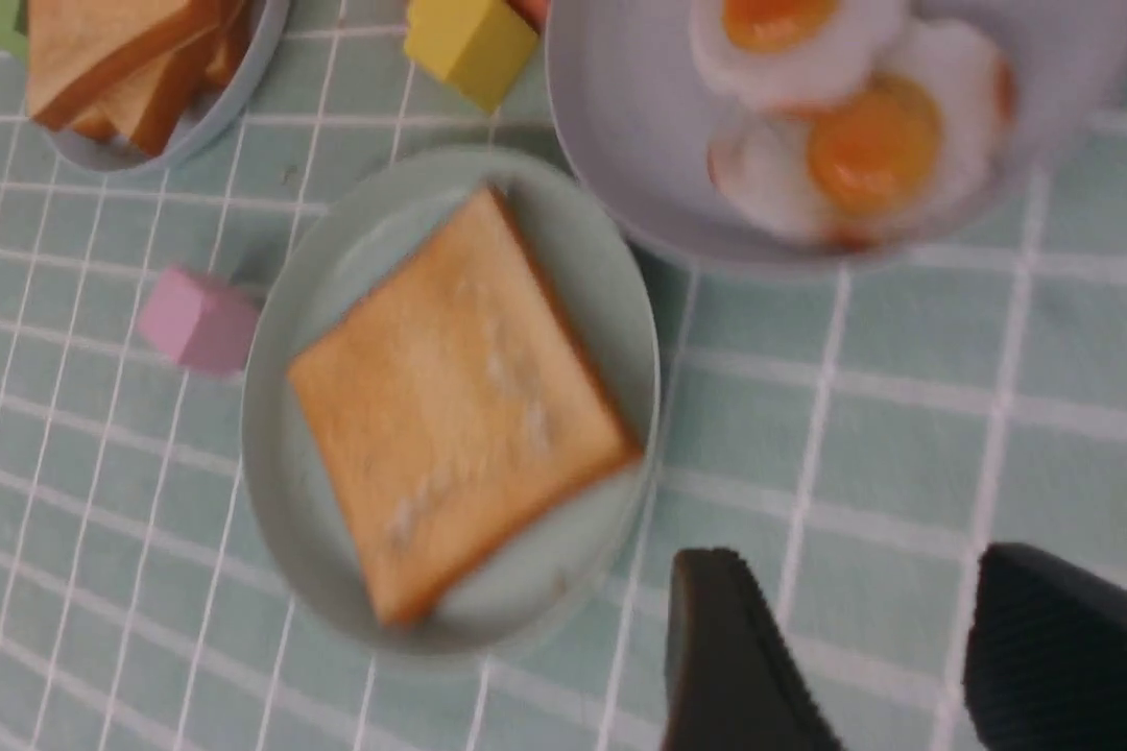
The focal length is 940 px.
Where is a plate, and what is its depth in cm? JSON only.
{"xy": [522, 592], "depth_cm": 34.2}
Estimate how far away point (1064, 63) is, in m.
0.271
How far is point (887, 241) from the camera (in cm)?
28.4
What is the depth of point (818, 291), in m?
0.309
